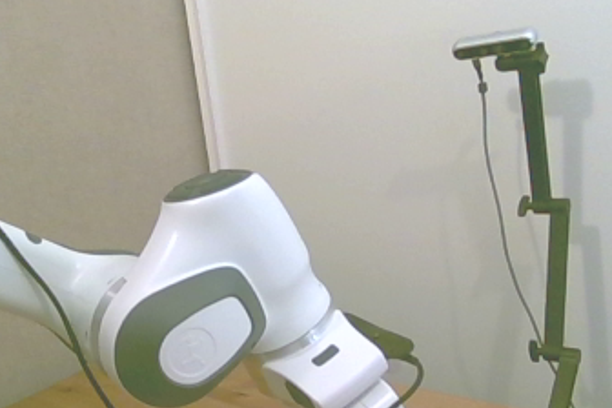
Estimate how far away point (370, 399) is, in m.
0.52
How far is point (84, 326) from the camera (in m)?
0.52
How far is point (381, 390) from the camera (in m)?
0.52
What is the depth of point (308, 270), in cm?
53.7
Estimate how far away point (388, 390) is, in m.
0.52
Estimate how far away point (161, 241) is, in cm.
49.6
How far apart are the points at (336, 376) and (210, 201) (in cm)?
15.3
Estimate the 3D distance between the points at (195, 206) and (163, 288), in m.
0.06
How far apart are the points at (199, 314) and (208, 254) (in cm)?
4.4
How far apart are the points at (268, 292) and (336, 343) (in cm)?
6.7
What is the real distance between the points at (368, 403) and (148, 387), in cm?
15.8
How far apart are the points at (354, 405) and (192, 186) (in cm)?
19.5
